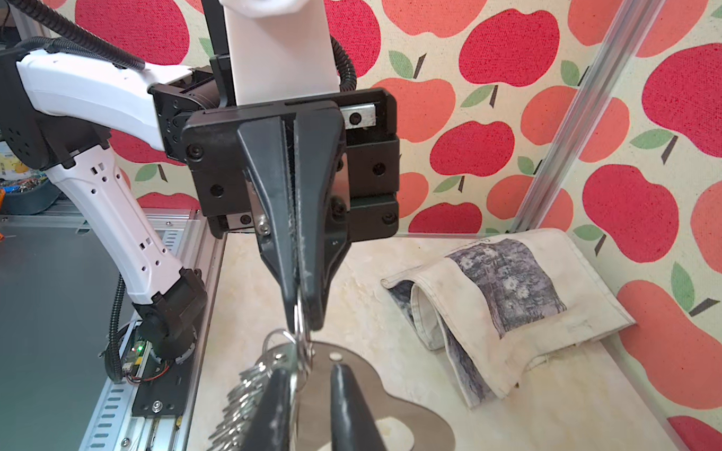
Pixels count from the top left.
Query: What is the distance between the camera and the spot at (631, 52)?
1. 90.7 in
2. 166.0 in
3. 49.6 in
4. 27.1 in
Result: 4. 27.1 in
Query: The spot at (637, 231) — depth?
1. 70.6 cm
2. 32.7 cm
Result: 1. 70.6 cm
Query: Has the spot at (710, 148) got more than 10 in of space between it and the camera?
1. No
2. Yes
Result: 2. Yes
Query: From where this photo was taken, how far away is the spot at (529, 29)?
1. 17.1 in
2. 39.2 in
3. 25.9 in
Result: 3. 25.9 in
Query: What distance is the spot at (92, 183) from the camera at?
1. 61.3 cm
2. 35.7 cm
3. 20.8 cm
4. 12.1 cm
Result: 2. 35.7 cm
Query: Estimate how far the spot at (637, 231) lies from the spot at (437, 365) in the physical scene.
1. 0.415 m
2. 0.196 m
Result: 1. 0.415 m
